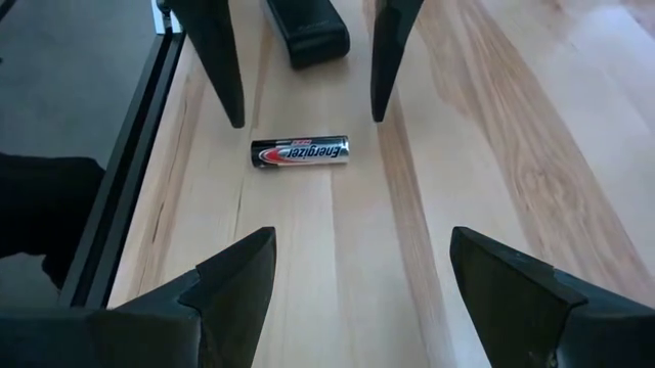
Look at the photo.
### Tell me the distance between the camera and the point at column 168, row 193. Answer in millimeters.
Maybe 171 mm.

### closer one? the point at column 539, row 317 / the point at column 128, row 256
The point at column 539, row 317 is closest.

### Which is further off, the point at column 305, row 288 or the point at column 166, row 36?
The point at column 166, row 36 is more distant.

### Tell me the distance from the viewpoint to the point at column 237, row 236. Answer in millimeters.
157 mm from the camera.

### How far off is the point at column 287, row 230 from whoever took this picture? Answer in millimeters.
It's roughly 158 mm from the lens.

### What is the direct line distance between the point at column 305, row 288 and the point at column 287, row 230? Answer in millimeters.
roughly 29 mm

